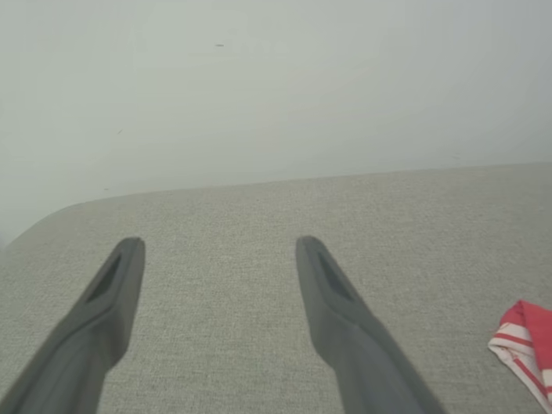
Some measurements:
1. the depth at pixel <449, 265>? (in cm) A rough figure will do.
31 centimetres.
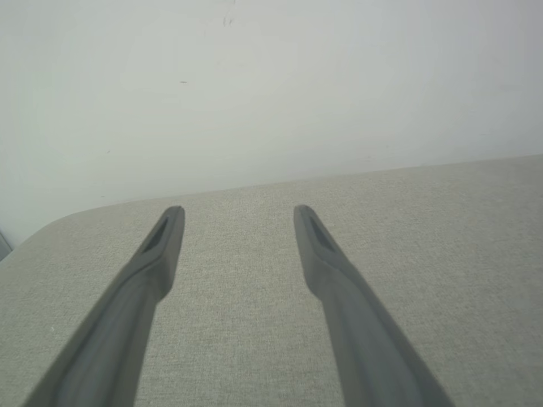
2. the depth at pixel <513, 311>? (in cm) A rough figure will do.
21 centimetres.
